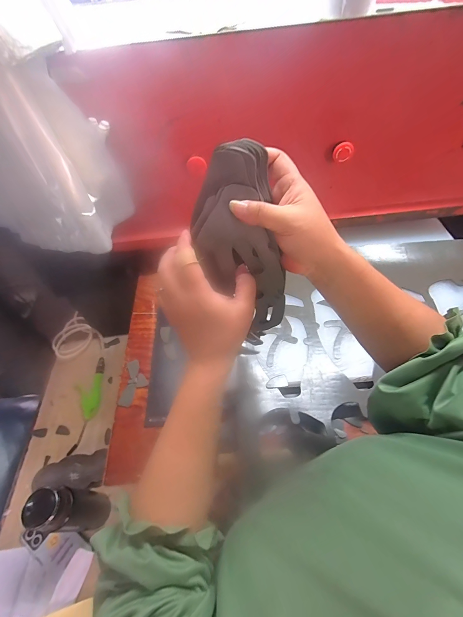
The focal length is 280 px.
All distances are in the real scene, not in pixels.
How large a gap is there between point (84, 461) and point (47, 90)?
0.773 metres

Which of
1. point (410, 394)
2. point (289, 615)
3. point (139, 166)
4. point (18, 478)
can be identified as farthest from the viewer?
point (18, 478)

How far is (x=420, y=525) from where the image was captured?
0.659ft

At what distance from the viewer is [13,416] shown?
1.064 m

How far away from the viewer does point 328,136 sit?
1.852 ft

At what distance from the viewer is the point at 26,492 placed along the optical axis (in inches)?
27.32

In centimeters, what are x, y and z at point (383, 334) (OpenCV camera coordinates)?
(16.8, 2.9, 31.1)

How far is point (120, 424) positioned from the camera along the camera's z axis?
53.8 cm

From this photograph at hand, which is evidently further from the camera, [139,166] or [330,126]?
[139,166]

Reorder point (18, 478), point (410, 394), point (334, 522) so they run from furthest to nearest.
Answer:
point (18, 478) → point (410, 394) → point (334, 522)

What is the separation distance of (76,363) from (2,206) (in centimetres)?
55.9

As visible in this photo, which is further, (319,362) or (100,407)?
(100,407)

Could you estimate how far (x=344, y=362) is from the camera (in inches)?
21.38

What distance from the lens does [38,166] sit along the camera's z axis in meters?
0.372

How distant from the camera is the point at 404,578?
17.7 cm

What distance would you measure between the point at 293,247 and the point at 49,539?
0.826 metres

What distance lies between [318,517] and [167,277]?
26.4 centimetres

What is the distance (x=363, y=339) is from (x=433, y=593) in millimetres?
219

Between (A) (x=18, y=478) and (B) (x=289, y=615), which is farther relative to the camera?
(A) (x=18, y=478)

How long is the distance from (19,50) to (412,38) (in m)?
0.563

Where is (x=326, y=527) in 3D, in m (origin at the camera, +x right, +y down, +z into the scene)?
(0.080, 0.184, 0.238)

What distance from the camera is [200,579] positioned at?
0.796ft

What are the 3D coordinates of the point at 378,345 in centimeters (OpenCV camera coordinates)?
(17.2, 4.3, 32.7)
